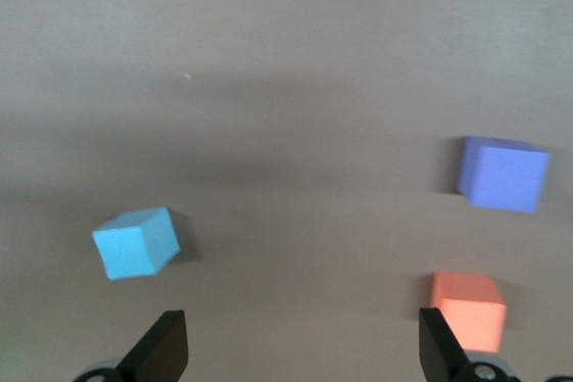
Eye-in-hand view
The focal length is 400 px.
(1) Compared with the orange block at (x=471, y=303), does the blue block at (x=503, y=175) have more room between it and the photo's bottom edge?
Solution: Yes
(2) From the camera's view, which side of the gripper is the blue block at (x=503, y=175) on, right or left?
Solution: Right
(3) Plotting raw top-origin pixel (x, y) centers on a standard y-up chart, which point sits nearer the chart's bottom, the orange block at (x=471, y=303) or the blue block at (x=503, y=175)?
Solution: The blue block
(4) Is a left pan the correct fix for the orange block at (x=471, y=303) being off-centre?
Solution: No
